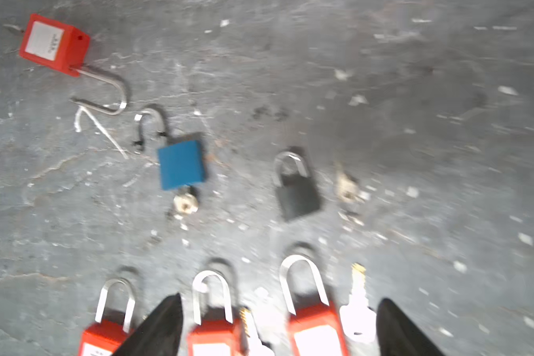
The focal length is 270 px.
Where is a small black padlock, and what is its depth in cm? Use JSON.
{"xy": [299, 199], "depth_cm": 21.1}
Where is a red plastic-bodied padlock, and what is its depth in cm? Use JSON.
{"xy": [314, 329], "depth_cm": 19.4}
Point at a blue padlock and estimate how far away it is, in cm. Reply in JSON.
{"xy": [180, 158], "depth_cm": 22.4}
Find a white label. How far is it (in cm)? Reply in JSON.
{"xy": [43, 44], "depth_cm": 23.7}
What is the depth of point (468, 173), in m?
0.206
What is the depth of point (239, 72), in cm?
23.4
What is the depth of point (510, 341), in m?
0.197
